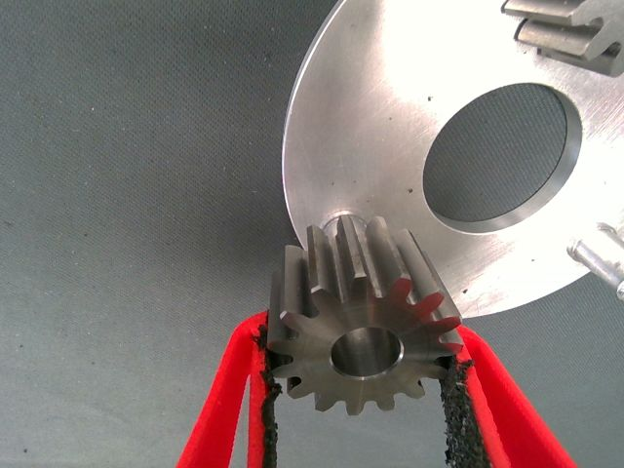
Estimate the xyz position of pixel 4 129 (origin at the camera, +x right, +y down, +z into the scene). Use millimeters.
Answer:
(-88, -31, 105)

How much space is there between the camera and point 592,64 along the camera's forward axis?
0.082 meters

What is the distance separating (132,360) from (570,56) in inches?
7.21

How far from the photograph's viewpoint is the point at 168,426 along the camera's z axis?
0.193 meters

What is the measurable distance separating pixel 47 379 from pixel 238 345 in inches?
5.49

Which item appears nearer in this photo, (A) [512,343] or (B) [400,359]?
(B) [400,359]

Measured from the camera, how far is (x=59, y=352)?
15.6cm

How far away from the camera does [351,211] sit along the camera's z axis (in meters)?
0.121

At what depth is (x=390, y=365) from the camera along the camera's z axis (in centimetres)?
8.5

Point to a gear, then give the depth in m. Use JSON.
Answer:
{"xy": [361, 322], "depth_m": 0.077}

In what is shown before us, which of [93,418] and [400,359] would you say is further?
[93,418]

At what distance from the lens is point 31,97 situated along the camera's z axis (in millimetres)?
101

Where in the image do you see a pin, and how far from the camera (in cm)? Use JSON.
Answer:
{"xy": [344, 223], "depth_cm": 9.4}

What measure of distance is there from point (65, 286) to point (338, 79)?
0.121m

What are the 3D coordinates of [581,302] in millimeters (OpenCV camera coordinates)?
(118, 29, 168)

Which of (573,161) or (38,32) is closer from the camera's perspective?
(38,32)

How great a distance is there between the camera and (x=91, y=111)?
105mm

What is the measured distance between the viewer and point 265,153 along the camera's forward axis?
0.382 ft
